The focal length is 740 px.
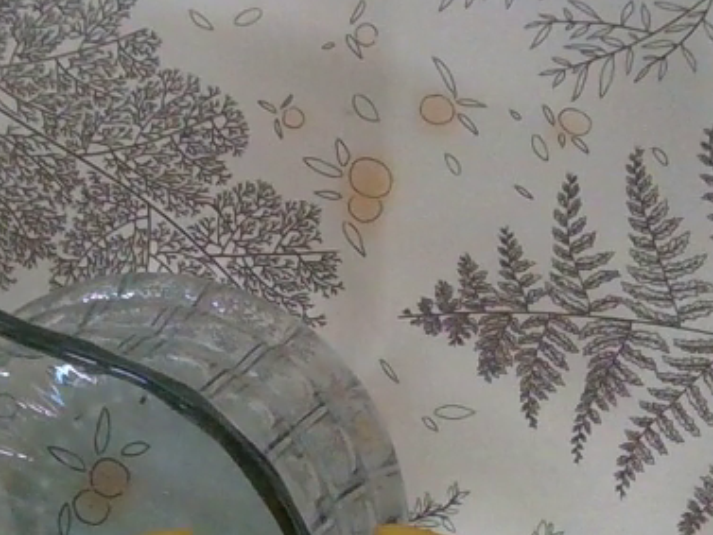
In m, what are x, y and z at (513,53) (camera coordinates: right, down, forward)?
(0.039, -0.054, 0.192)

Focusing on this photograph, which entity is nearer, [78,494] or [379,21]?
[78,494]

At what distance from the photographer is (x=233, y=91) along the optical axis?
0.611ft

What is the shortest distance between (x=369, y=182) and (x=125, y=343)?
7.1 cm

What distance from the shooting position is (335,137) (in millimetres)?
186

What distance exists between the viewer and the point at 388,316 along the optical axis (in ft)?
0.59

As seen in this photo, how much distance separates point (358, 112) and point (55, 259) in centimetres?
8.4

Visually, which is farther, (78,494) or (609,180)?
(609,180)

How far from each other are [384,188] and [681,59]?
8.2cm

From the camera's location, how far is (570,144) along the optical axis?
190 millimetres

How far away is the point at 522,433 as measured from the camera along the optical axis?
17.9cm

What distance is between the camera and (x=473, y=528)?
0.17m

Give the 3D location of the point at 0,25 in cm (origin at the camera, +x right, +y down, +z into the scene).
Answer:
(-9.3, -6.4, 18.5)

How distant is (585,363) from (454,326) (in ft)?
0.10

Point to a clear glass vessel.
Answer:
[210, 396]

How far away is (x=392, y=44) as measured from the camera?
0.19m

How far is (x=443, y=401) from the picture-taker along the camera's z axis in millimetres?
179
